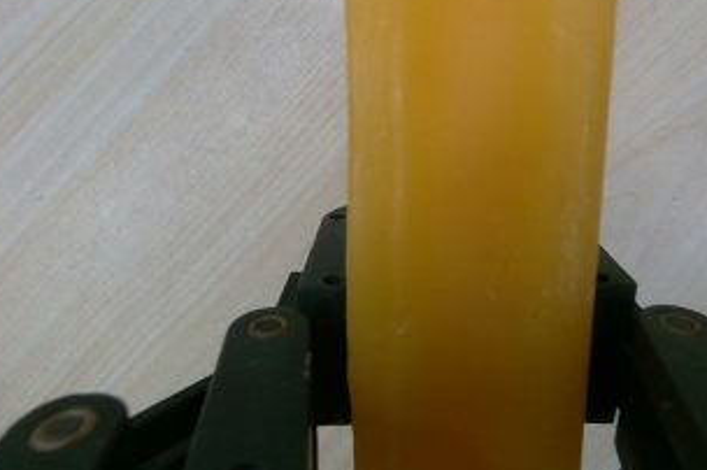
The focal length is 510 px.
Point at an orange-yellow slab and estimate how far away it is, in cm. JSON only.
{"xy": [482, 3], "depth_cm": 5.7}
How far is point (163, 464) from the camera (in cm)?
6.2
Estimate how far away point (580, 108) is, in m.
0.06
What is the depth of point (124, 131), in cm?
15.5
